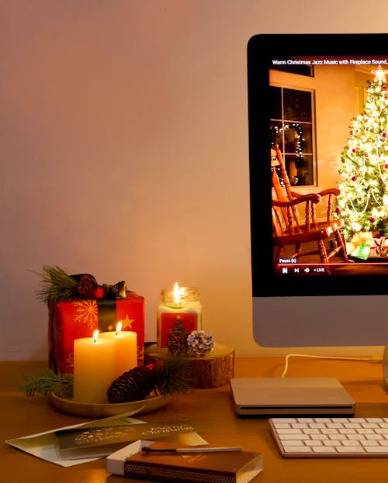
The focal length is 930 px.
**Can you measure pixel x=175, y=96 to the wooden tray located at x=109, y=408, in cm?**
roughly 56 centimeters

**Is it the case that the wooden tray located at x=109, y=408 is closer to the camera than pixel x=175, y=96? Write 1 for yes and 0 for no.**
1

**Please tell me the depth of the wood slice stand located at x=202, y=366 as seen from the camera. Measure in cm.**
Approximately 123 centimeters.

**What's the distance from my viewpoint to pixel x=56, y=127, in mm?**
It's 1451 millimeters away.

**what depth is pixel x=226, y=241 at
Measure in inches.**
58 inches, roughly.

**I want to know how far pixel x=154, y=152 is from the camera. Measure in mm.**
It's 1456 millimeters away.

